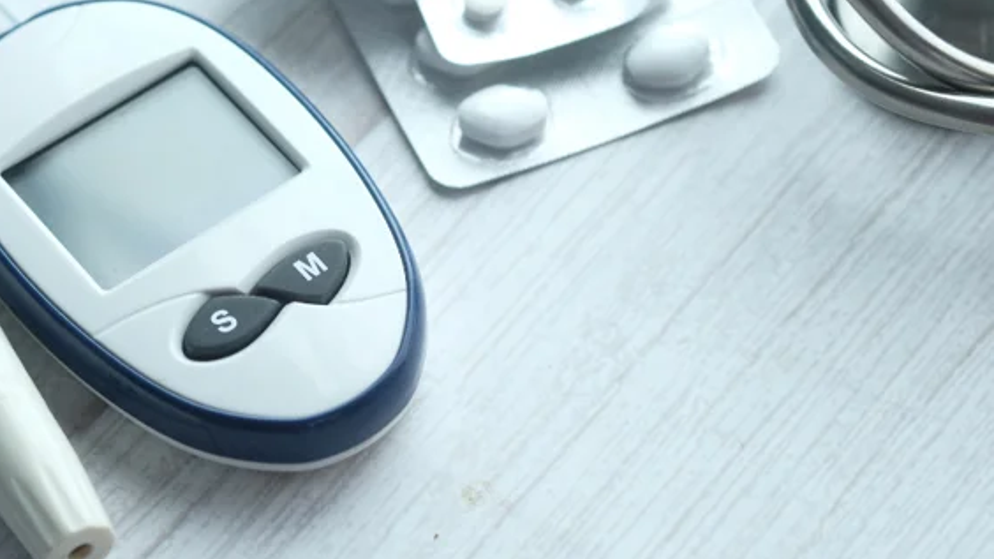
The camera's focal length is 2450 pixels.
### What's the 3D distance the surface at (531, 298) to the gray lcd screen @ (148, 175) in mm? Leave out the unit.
65

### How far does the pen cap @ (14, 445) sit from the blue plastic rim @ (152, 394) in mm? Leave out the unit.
23

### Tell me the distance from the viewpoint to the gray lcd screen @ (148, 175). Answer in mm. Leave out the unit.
394

